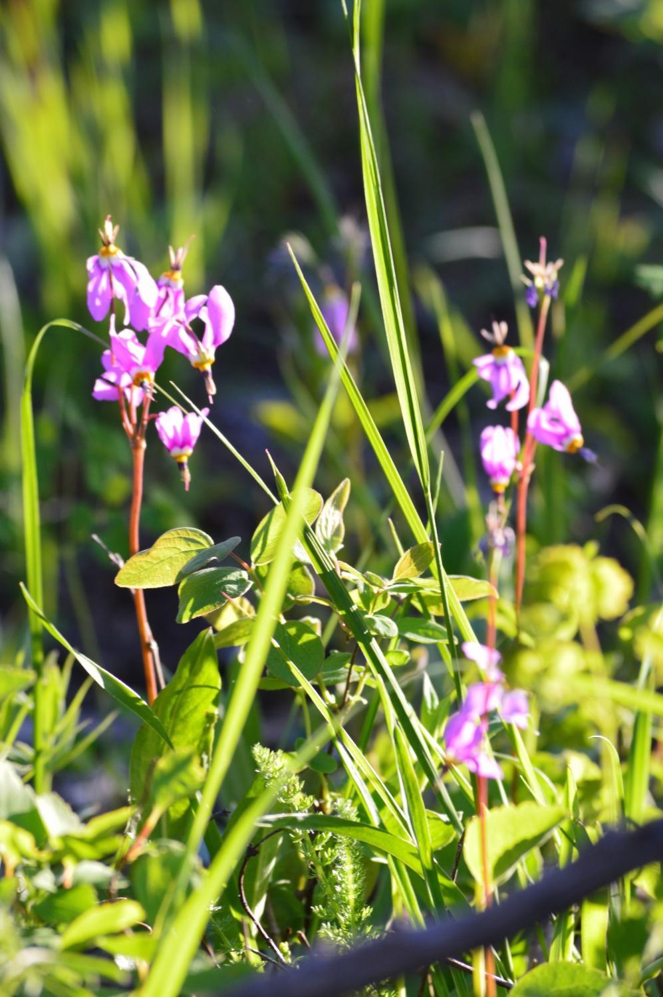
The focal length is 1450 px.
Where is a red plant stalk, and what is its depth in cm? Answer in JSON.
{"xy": [135, 518], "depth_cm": 43.1}
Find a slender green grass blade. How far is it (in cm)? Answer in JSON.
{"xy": [253, 659], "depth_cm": 33.3}
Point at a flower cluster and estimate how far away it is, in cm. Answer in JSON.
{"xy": [159, 333], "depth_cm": 41.6}
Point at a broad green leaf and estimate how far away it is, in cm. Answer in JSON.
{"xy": [181, 713], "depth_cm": 42.7}
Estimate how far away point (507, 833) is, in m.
0.367
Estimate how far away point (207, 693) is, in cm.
42.5
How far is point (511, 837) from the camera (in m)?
0.367
